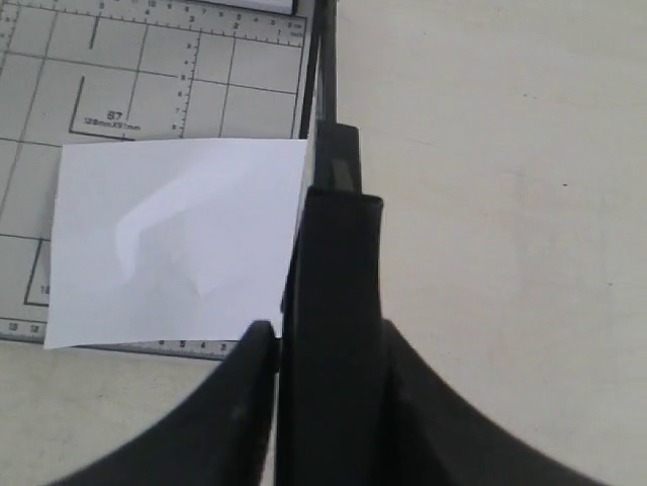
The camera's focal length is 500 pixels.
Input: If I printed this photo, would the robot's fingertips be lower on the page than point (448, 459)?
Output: nope
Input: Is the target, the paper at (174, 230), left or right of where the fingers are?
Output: left
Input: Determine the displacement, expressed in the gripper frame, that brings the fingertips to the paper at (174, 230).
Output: 0.074m left, 0.023m down and 0.139m forward
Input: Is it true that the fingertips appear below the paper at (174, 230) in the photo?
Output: yep
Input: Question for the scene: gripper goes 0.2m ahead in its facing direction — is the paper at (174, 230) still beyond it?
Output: nope
